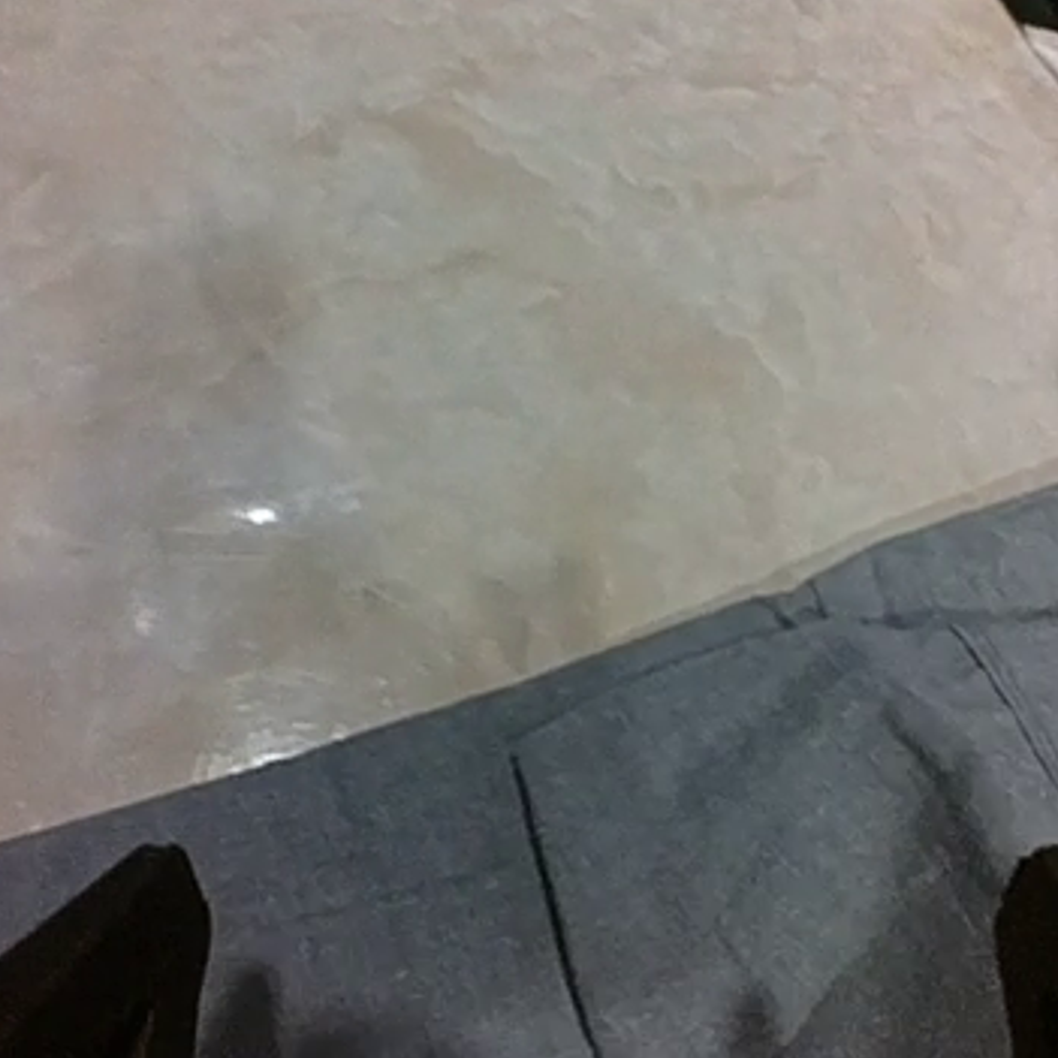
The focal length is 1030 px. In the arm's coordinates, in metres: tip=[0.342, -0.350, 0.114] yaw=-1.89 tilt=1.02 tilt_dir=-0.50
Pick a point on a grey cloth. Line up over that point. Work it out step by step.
Grey cloth: pixel (676, 881)
Where the gripper would land: (454, 941)
Gap right in the picture ≈ 0.045 m
Gap up in the picture ≈ 0.014 m
Picture right, in the arm's axes = (cos(yaw), sin(yaw)) = (cos(-1.89), sin(-1.89)) = (-0.314, -0.949)
Picture up, in the arm's axes = (-sin(yaw), cos(yaw)) = (0.949, -0.314)
Move = gap right × picture right + gap up × picture up = 0.045 × (-0.314, -0.949) + 0.014 × (0.949, -0.314) = (-0.001, -0.047) m
Target = tip + move = (0.342, -0.350) + (-0.001, -0.047) = (0.341, -0.397) m
Distance to move = √((-0.001)² + (-0.047)²) = 0.047 m
Lined up to begin with (within 0.02 m)? 0.047 ≥ 0.02, so no
